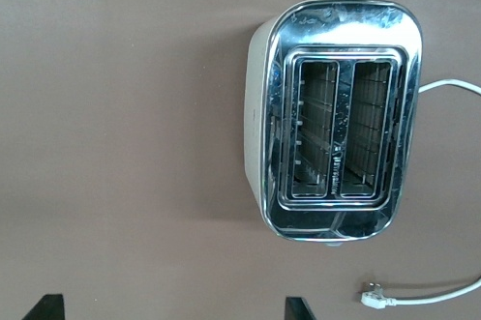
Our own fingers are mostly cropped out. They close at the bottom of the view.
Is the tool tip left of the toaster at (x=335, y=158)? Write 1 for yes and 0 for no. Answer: 1
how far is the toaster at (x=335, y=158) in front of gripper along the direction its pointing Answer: The toaster at (x=335, y=158) is 22.2 cm ahead.
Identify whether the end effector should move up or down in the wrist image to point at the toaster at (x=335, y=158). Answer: Needs to go up.
